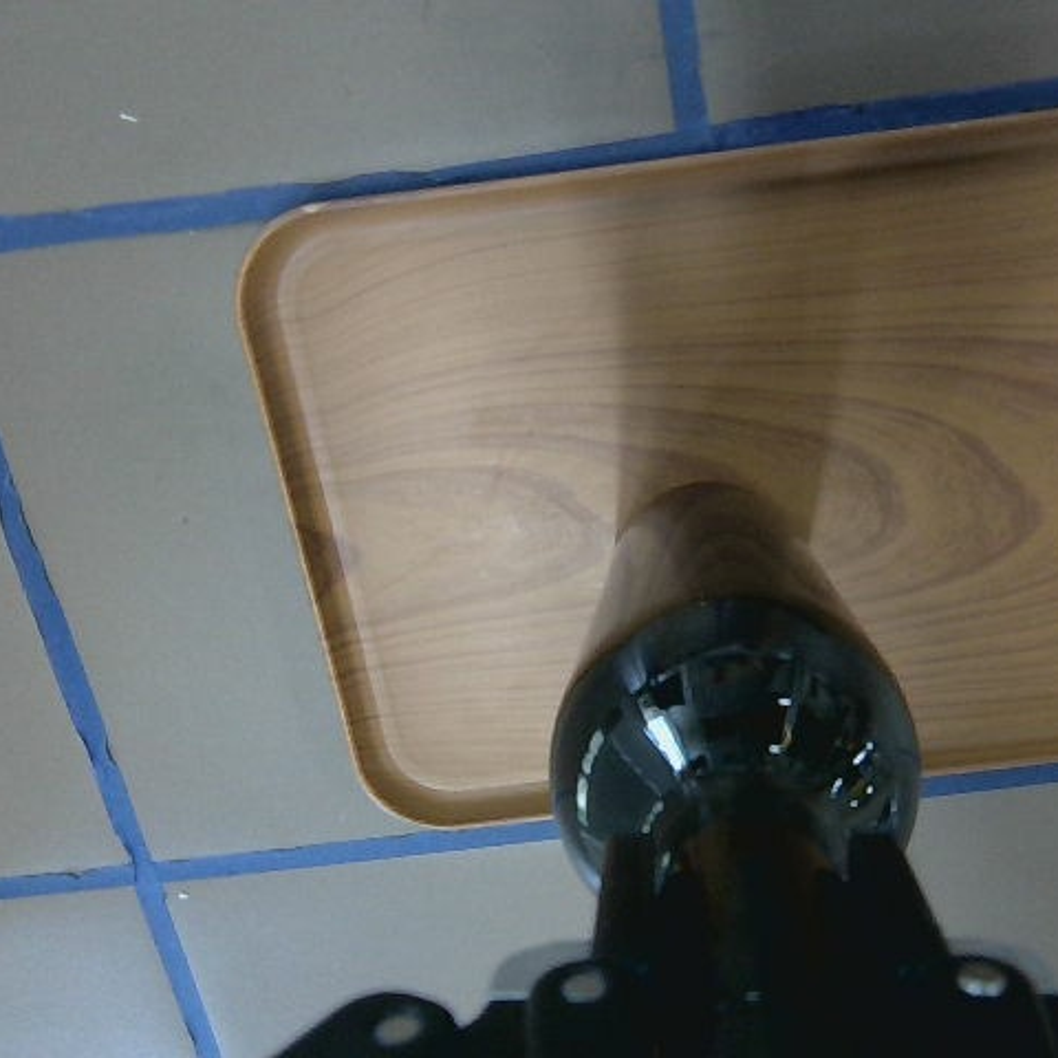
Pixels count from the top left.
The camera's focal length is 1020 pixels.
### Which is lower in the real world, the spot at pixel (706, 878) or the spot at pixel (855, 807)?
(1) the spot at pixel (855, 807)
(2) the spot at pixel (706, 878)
(1) the spot at pixel (855, 807)

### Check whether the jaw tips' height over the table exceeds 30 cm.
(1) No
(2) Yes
(1) No

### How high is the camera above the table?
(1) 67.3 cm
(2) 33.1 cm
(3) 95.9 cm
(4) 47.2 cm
(2) 33.1 cm

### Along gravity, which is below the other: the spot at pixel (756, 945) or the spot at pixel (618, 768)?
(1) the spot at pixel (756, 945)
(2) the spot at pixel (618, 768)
(2) the spot at pixel (618, 768)

